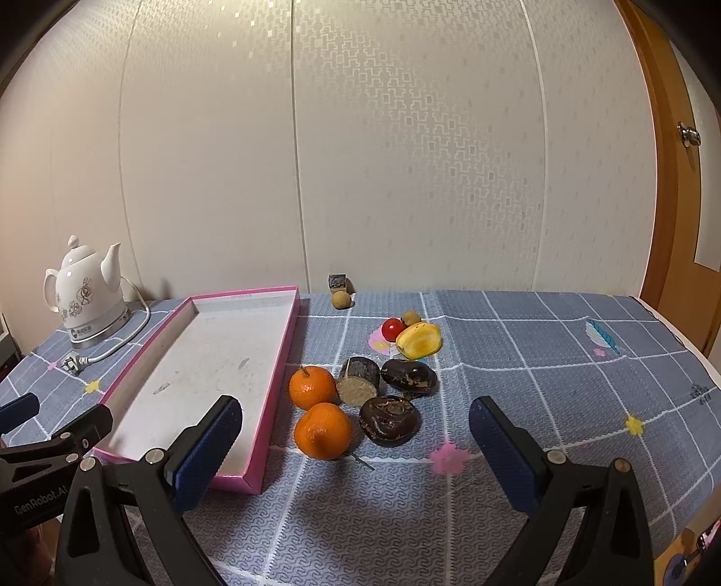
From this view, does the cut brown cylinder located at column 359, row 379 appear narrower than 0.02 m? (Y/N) N.
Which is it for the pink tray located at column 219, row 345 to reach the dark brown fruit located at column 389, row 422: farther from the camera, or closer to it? Closer.
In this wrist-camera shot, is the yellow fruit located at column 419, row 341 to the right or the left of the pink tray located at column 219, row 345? Right.
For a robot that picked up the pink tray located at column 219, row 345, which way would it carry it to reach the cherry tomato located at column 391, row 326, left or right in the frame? Right.
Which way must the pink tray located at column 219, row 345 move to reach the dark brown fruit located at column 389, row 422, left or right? Right.
